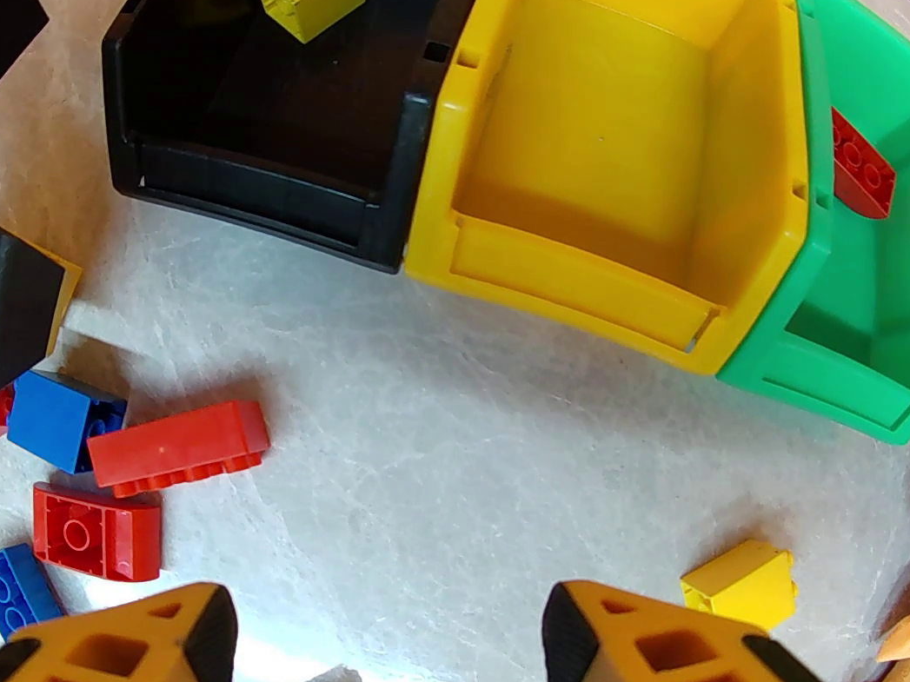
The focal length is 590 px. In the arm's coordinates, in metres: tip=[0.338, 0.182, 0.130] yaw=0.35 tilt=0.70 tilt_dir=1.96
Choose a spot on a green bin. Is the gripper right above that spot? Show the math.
Green bin: at (812, 358)
Spot straight below the gripper: (394, 510)
Offset right in the image ≈ 0.155 m
Offset up in the image ≈ 0.045 m
Image right, in the arm's axes = (cos(yaw), sin(yaw)) = (cos(0.35), sin(0.35)) = (0.939, 0.343)
Image up, in the arm's axes = (-sin(yaw), cos(yaw)) = (-0.343, 0.939)
Move = offset right × image right + offset up × image up = 0.155 × (0.939, 0.343) + 0.045 × (-0.343, 0.939) = (0.130, 0.095) m
Target = tip + move = (0.338, 0.182) + (0.130, 0.095) = (0.468, 0.277) m
Length of the move = √(0.130² + 0.095²) = 0.161 m
Lined up (within 0.02 m)? 0.161 ≥ 0.02, so no
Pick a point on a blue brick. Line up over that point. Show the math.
Blue brick: at (61, 419)
Spot straight below the gripper: (394, 510)
Offset right in the image ≈ -0.126 m
Offset up in the image ≈ 0.030 m
Image right, in the arm's axes = (cos(yaw), sin(yaw)) = (cos(0.35), sin(0.35)) = (0.939, 0.343)
Image up, in the arm's axes = (-sin(yaw), cos(yaw)) = (-0.343, 0.939)
Move = offset right × image right + offset up × image up = -0.126 × (0.939, 0.343) + 0.030 × (-0.343, 0.939) = (-0.129, -0.015) m
Target = tip + move = (0.338, 0.182) + (-0.129, -0.015) = (0.209, 0.167) m
Length of the move = √((-0.129)² + (-0.015)²) = 0.130 m
Lined up already (within 0.02 m)? 0.130 ≥ 0.02, so no
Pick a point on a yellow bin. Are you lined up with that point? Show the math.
Yellow bin: at (596, 288)
Spot straight below the gripper: (394, 510)
Offset right in the image ≈ 0.068 m
Offset up in the image ≈ 0.072 m
Image right, in the arm's axes = (cos(yaw), sin(yaw)) = (cos(0.35), sin(0.35)) = (0.939, 0.343)
Image up, in the arm's axes = (-sin(yaw), cos(yaw)) = (-0.343, 0.939)
Move = offset right × image right + offset up × image up = 0.068 × (0.939, 0.343) + 0.072 × (-0.343, 0.939) = (0.039, 0.091) m
Target = tip + move = (0.338, 0.182) + (0.039, 0.091) = (0.377, 0.273) m
Length of the move = √(0.039² + 0.091²) = 0.099 m
Lined up (within 0.02 m)? 0.099 ≥ 0.02, so no
